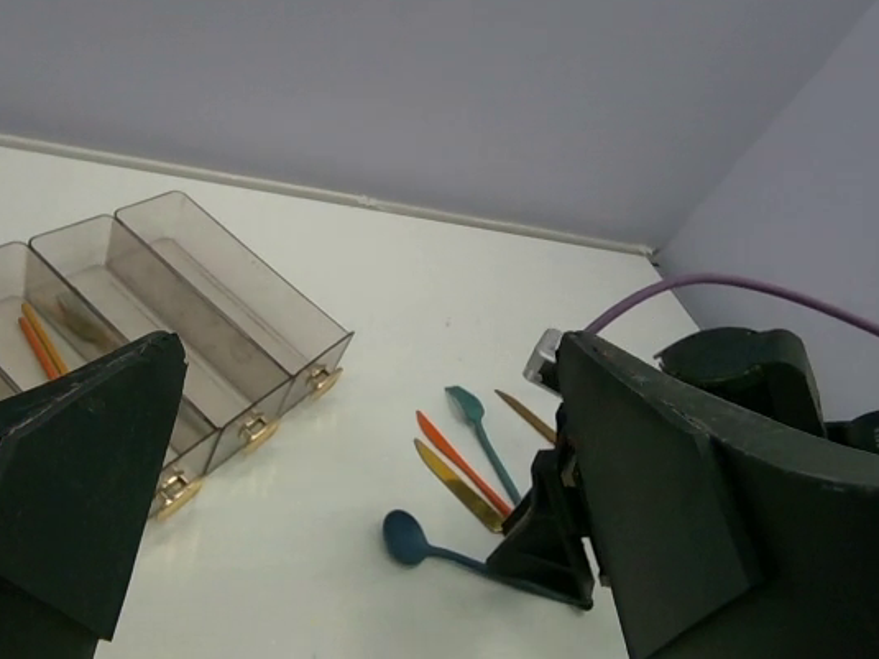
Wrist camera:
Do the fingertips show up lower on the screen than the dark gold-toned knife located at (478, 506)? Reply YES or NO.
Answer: NO.
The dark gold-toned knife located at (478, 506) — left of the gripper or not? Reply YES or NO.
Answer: NO.
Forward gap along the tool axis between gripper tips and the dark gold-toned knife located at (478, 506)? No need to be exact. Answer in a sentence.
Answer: In the gripper's forward direction, the gap from the tips to the dark gold-toned knife located at (478, 506) measures 4 inches.
